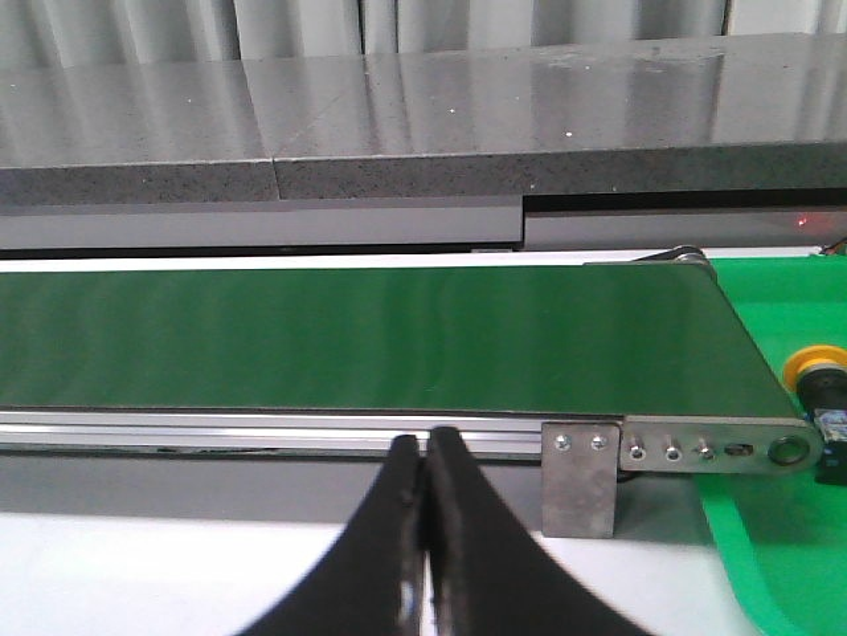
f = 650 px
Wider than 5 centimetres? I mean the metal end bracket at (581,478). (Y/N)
N

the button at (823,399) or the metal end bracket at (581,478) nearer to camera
the metal end bracket

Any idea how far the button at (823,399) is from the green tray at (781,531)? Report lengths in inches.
3.1 inches

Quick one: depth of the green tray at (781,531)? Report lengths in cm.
30.4 centimetres

